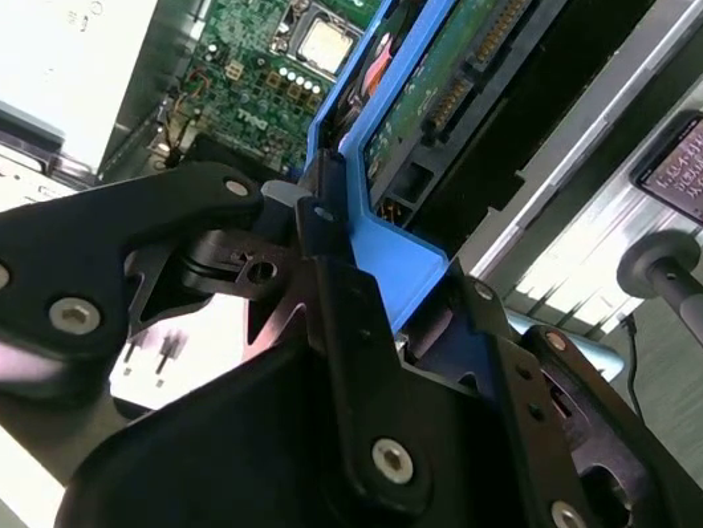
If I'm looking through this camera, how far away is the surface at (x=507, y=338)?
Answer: Approx. 11.6cm.
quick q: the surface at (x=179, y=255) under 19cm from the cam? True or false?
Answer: True.
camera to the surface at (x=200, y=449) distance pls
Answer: Approx. 6.3cm.
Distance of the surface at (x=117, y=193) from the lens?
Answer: Approx. 9.1cm.
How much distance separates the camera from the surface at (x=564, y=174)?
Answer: Approx. 30.2cm.
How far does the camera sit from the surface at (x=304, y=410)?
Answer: Approx. 7.5cm.
